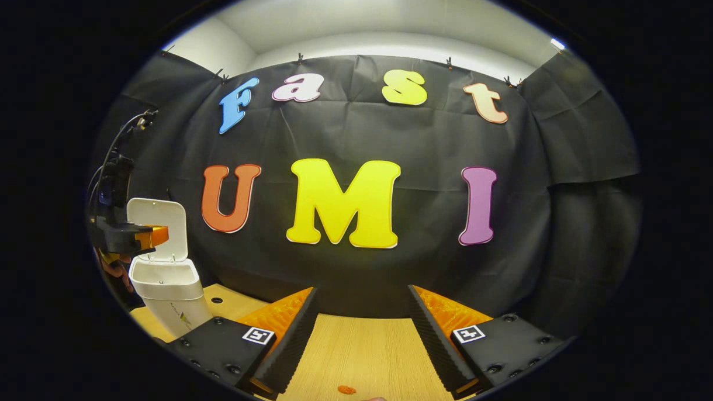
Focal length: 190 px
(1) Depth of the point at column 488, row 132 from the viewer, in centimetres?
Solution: 55.3
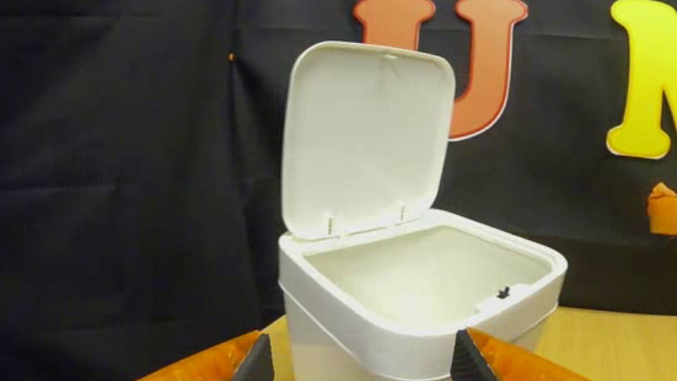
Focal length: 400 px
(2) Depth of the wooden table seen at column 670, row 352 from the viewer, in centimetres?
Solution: 41.5
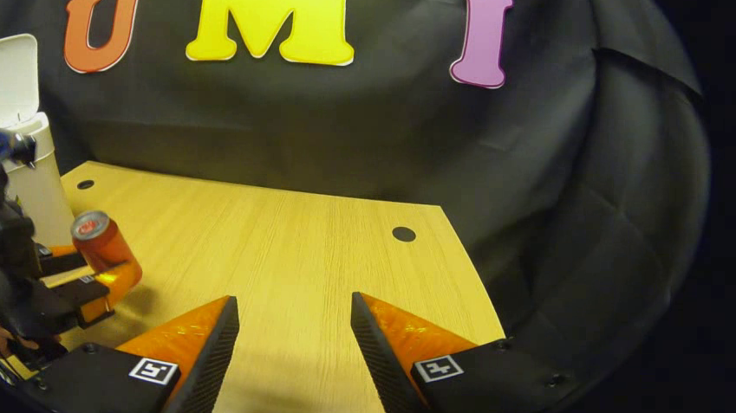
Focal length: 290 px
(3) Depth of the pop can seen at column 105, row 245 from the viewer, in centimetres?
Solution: 17.8
